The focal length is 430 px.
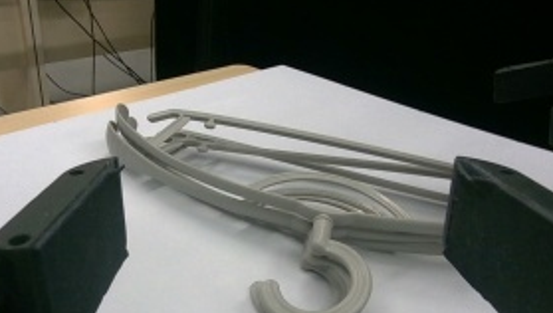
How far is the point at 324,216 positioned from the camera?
0.316 m

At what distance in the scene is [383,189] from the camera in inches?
16.21

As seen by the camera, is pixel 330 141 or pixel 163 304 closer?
pixel 163 304

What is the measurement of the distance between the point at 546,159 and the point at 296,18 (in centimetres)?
90.3

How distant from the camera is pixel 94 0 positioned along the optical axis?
5.548ft

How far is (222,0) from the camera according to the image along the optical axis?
1.463m

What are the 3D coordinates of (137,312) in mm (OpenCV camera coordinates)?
(-84, 94, 255)

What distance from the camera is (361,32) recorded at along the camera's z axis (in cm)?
113.3

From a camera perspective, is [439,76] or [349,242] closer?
[349,242]

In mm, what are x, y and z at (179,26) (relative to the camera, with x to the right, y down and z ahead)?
(-360, -479, 1561)

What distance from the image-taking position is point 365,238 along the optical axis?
12.88 inches

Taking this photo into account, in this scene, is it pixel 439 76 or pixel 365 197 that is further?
pixel 439 76

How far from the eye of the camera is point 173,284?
0.278 m

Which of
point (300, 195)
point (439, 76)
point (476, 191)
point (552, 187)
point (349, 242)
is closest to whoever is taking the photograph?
point (476, 191)

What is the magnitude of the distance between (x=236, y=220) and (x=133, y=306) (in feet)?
0.365

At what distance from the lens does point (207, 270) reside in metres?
0.293

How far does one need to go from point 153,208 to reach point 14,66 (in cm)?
158.8

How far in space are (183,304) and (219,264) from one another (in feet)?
0.137

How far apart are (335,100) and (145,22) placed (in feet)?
5.073

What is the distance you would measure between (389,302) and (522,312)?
0.219 meters

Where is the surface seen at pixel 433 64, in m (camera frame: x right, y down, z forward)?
(0.366, -0.217, 1.028)

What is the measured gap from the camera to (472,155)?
50.3 centimetres

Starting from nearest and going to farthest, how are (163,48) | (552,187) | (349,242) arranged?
(349,242) → (552,187) → (163,48)
